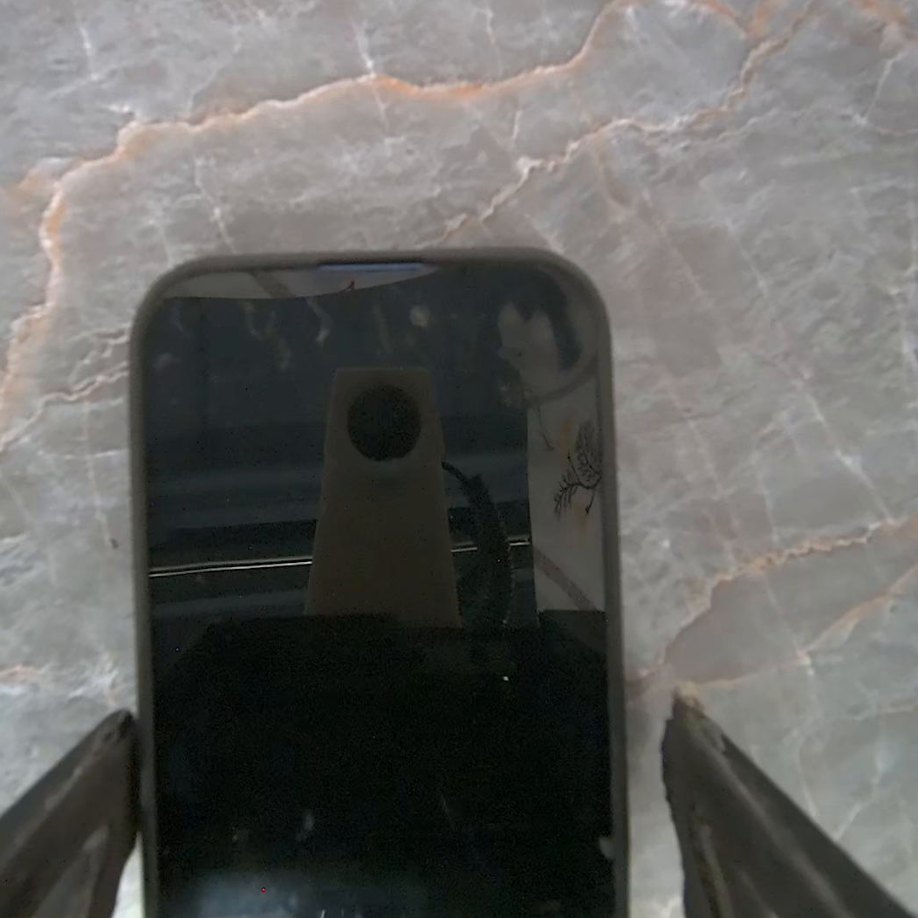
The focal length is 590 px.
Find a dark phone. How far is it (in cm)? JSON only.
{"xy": [375, 510], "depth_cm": 9.4}
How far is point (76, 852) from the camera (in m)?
0.079
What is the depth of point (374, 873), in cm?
9.3
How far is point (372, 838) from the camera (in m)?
0.093
